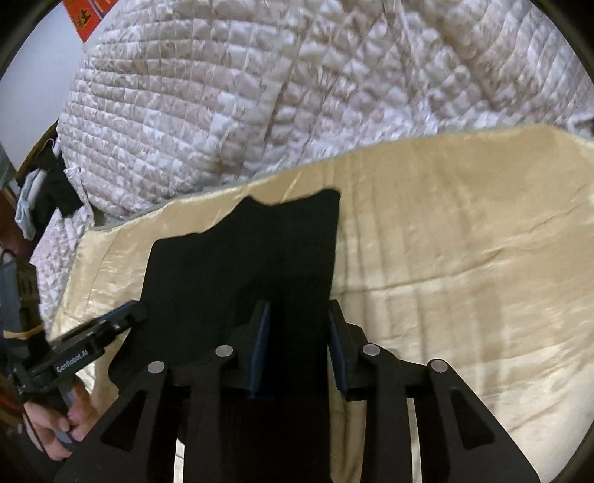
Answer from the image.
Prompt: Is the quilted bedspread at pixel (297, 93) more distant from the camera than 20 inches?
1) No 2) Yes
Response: 1) No

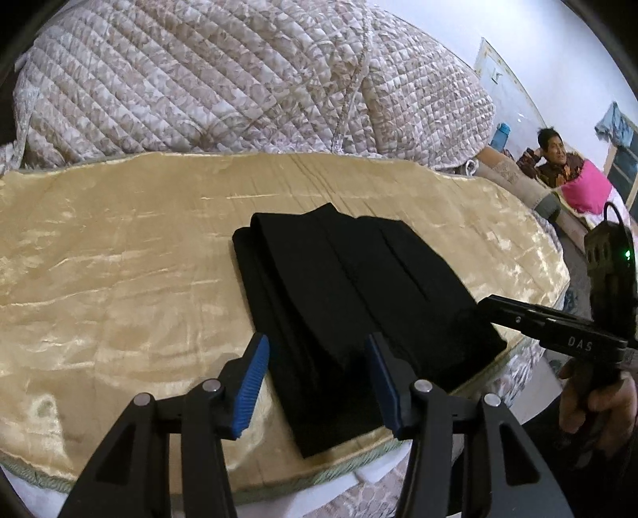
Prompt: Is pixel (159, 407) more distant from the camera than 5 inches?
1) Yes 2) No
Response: 2) No

